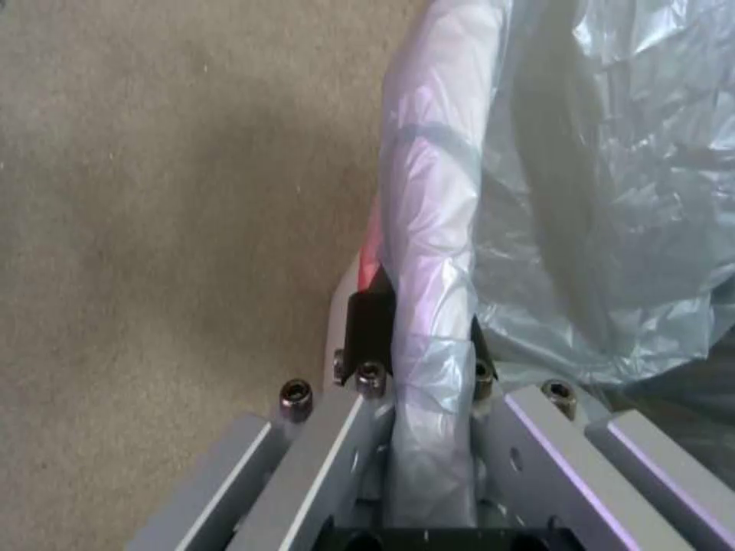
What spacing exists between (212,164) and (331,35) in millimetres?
149

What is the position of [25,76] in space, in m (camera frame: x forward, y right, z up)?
(0.278, -0.255, 0.112)

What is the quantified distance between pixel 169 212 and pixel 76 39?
12.4cm

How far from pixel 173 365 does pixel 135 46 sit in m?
0.20

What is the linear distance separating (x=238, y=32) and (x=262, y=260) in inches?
6.17

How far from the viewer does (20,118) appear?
273mm

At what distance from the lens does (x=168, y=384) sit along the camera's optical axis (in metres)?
0.28

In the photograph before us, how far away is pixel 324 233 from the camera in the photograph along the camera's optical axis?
0.33m

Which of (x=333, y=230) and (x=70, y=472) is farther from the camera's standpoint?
(x=333, y=230)

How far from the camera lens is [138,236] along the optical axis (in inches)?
11.28

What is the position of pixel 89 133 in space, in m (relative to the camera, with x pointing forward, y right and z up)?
(0.286, -0.215, 0.082)

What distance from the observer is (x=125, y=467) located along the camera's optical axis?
260 millimetres

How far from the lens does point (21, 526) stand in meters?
0.24

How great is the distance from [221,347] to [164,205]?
96 mm

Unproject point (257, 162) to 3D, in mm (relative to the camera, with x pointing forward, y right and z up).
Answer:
(324, -95, 74)

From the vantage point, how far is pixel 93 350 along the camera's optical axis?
0.27 m

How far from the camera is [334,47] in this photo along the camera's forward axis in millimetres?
360

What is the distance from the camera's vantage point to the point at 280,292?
313 mm

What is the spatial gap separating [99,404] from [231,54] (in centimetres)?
23.4

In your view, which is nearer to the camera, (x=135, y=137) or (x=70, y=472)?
(x=70, y=472)
